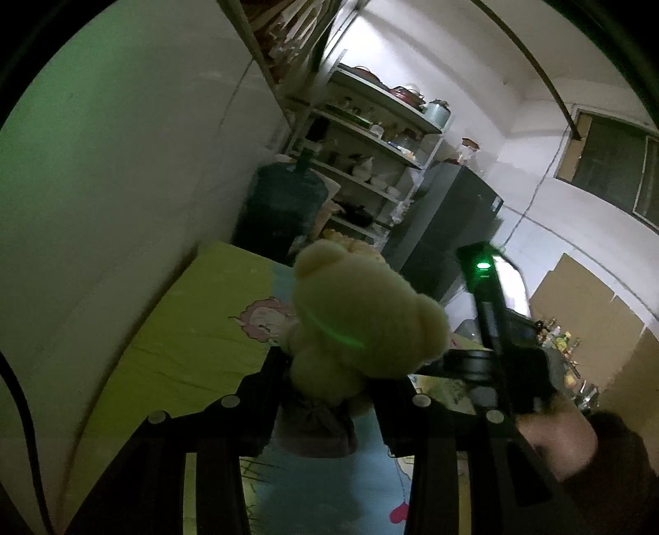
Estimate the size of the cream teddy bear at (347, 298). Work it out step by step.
Actual size ≈ 5.4 cm
Endpoints: (323, 239), (381, 378)
Size in the image = √((381 − 323)² + (378 − 239)²) = 151 px
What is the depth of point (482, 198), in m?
1.67
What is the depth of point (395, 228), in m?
2.28
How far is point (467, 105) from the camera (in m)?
1.74
